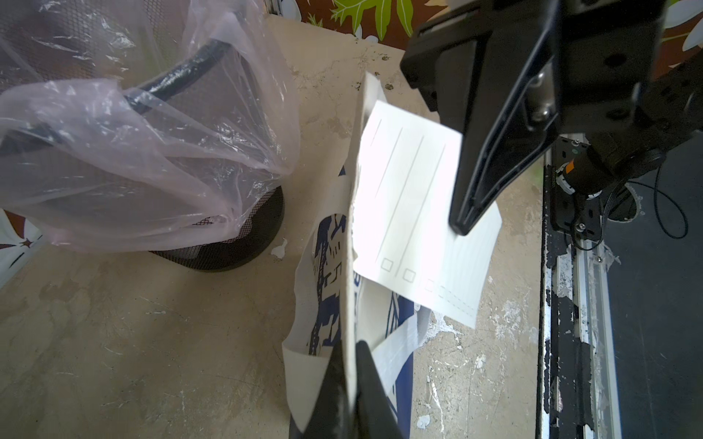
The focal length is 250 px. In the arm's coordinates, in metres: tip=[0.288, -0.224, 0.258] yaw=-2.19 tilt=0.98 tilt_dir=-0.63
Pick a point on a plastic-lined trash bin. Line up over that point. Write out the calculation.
Plastic-lined trash bin: at (150, 130)
Going straight down, the gripper lands at: (348, 362)
Offset right in the picture ≈ -0.100 m
Offset up in the picture ≈ 0.094 m
Picture right, in the arm's axes = (cos(yaw), sin(yaw)) = (cos(-2.19), sin(-2.19)) = (-0.580, -0.814)
Picture up, in the arm's axes = (-sin(yaw), cos(yaw)) = (0.814, -0.580)
Move = offset right * picture right + offset up * picture up = -0.100 * (-0.580, -0.814) + 0.094 * (0.814, -0.580) = (0.135, 0.027) m
Goal = tip + move = (0.288, -0.224) + (0.135, 0.027) = (0.423, -0.197) m
Distance to move = sqrt(0.135^2 + 0.027^2) = 0.138 m
Lined up before the move (within 0.02 m)? 0.138 >= 0.02, so no
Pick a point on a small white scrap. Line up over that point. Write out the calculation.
Small white scrap: at (279, 250)
Going straight down, the gripper lands at: (348, 362)
Offset right in the picture ≈ -0.104 m
Offset up in the picture ≈ 0.139 m
Picture right, in the arm's axes = (cos(yaw), sin(yaw)) = (cos(-2.19), sin(-2.19)) = (-0.580, -0.814)
Picture up, in the arm's axes = (-sin(yaw), cos(yaw)) = (0.814, -0.580)
Move = offset right * picture right + offset up * picture up = -0.104 * (-0.580, -0.814) + 0.139 * (0.814, -0.580) = (0.173, 0.004) m
Goal = tip + move = (0.288, -0.224) + (0.173, 0.004) = (0.461, -0.220) m
Distance to move = sqrt(0.173^2 + 0.004^2) = 0.173 m
Lined up before the move (within 0.02 m)? 0.173 >= 0.02, so no
